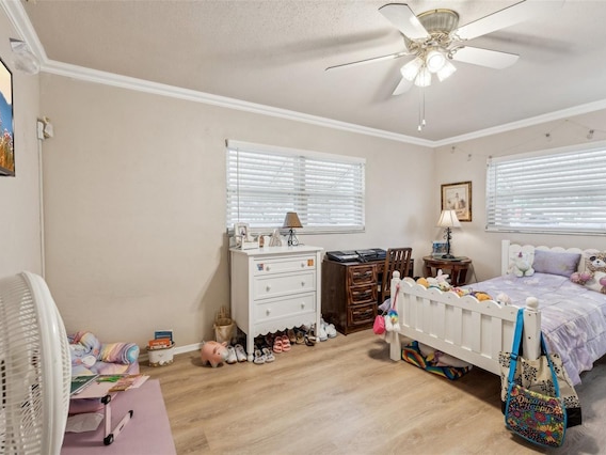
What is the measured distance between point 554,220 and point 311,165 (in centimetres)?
280

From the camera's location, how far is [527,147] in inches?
143

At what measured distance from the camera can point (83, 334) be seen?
2318mm

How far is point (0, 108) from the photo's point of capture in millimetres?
1340

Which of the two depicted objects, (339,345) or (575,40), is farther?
(339,345)

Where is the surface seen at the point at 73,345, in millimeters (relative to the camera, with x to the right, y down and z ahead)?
(-1751, 896, 2230)

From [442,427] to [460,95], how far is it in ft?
9.05

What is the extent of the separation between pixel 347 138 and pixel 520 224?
235 centimetres

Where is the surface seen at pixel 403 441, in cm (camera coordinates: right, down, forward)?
(57, 121, 171)

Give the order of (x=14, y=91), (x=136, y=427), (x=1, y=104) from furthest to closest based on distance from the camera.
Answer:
1. (x=14, y=91)
2. (x=1, y=104)
3. (x=136, y=427)

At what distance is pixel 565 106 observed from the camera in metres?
3.18

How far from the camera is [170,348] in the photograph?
2.58 meters

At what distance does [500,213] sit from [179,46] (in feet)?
13.1

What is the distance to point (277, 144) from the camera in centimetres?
328

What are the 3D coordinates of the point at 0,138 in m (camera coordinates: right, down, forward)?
(-1.40, -0.41, 1.35)

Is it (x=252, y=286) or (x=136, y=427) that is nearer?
(x=136, y=427)

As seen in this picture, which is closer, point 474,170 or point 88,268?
point 88,268

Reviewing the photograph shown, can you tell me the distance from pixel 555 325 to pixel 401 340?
1.30 meters

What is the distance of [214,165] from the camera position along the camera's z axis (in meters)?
2.92

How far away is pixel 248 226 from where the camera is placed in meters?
2.93

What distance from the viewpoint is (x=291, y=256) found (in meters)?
2.87

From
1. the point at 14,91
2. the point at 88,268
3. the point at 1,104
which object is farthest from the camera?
the point at 88,268

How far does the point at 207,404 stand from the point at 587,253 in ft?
12.3
